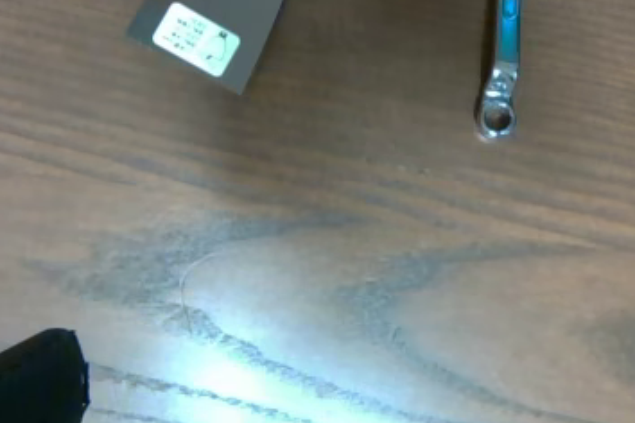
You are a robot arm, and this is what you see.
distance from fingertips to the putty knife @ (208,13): 17.2 cm
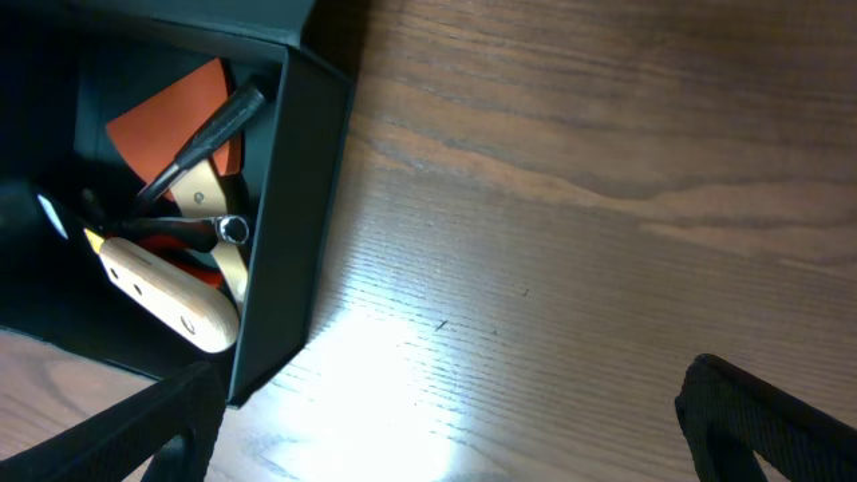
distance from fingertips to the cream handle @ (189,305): 16.9 cm
